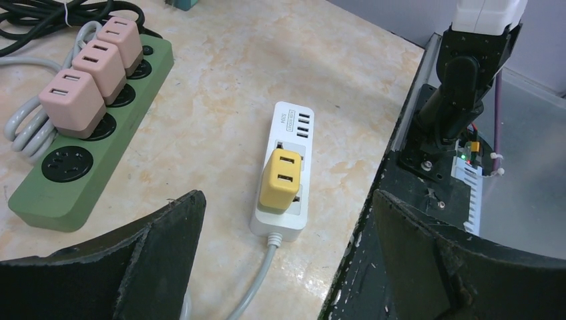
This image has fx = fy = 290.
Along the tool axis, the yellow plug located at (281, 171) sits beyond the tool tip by six centimetres.
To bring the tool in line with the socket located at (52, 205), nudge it left.
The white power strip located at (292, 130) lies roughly eighteen centimetres from the fingertips.
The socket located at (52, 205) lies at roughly twenty-two centimetres from the camera.
